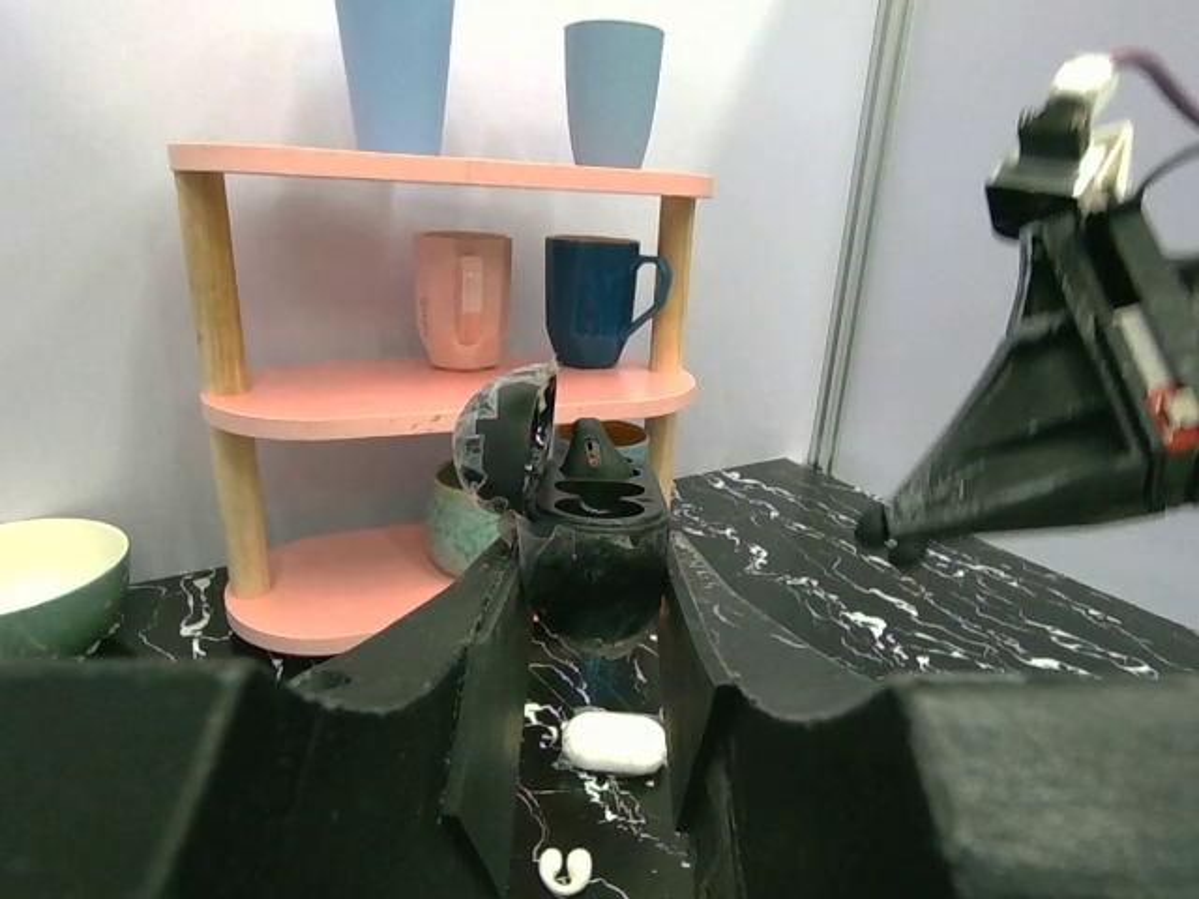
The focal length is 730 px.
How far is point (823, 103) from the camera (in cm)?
88.8
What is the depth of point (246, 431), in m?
0.49
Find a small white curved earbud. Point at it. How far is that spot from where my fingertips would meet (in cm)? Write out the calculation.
Where the fingertips would meet: at (592, 551), depth ≈ 14.9 cm
Small white curved earbud: at (547, 871), depth ≈ 38.3 cm
Ahead = object depth - fingertip depth = 38.3 - 14.9 = 23.4 cm
Right of the fingertips ≈ -2.7 cm
Down from the fingertips ≈ 20.0 cm
Straight-line distance = √(ahead² + right² + down²) = √(23.4² + (-2.7)² + 20.0²) = 30.9 cm
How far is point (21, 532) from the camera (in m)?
0.57
